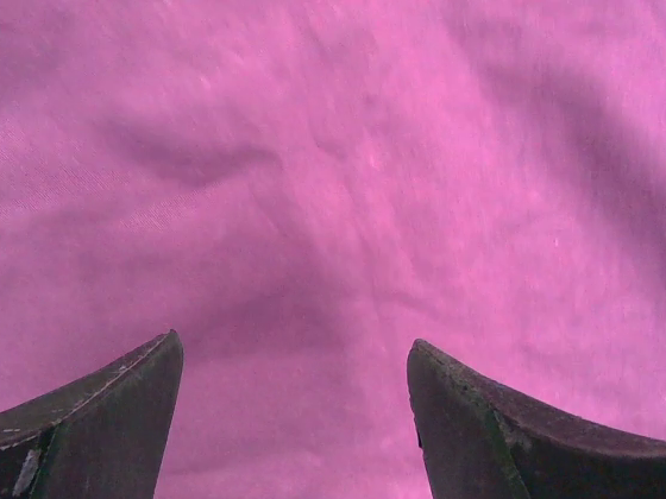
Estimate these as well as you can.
Quick check: fingertips to the cloth located at column 314, row 184, along the approach axis, how far? -> 2.0 inches more.
Measure the sideways offset of the cloth located at column 314, row 184 from the jaws. -> Should be 0.3 inches to the right.
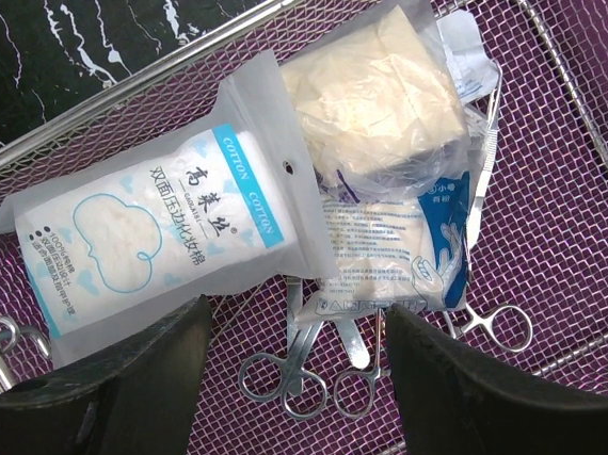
Quick check: fingertips to the white packet located at column 195, row 212, along the approach axis, how far? -> 2.3 inches more.
Measure the sideways offset of the white packet located at column 195, row 212 from the jaws. -> Should be 1.9 inches to the left.
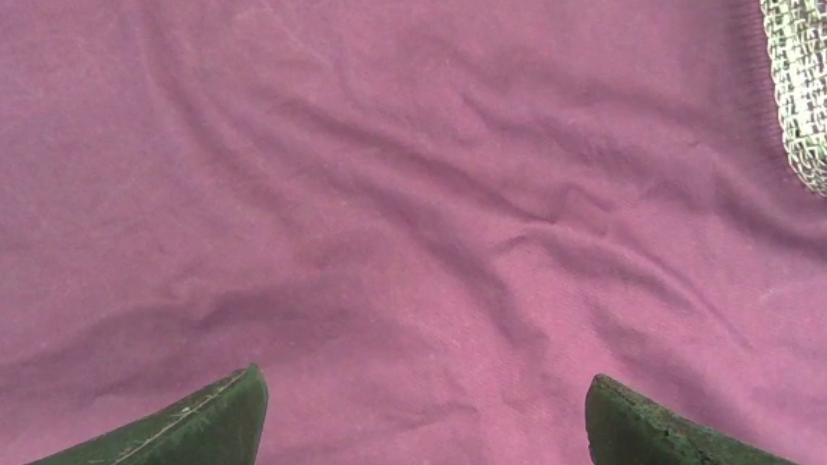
Quick check: fingertips to the cloth located at column 446, row 195, along the approach axis, how far? -> 4.7 inches more.
Measure the sideways offset of the cloth located at column 446, row 195 from the jaws. -> Should be 0.4 inches to the right.
